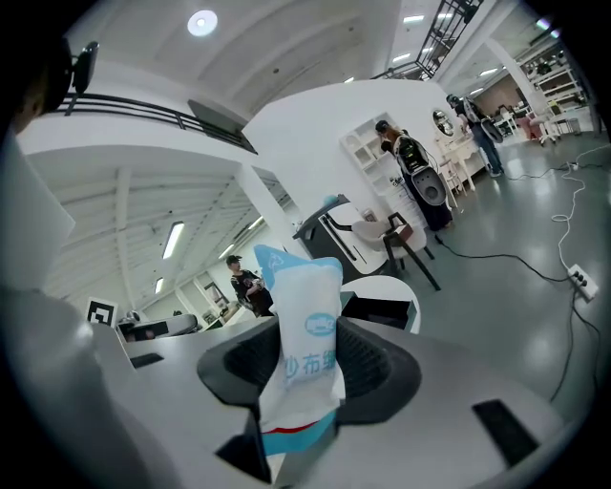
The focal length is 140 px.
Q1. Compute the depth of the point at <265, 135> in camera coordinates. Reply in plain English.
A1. The range from the camera to the point at <265, 135> is 255 cm.

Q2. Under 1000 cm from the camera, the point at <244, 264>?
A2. yes

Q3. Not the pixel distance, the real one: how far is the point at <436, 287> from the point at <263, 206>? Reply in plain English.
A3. The point at <436, 287> and the point at <263, 206> sit about 224 cm from each other.

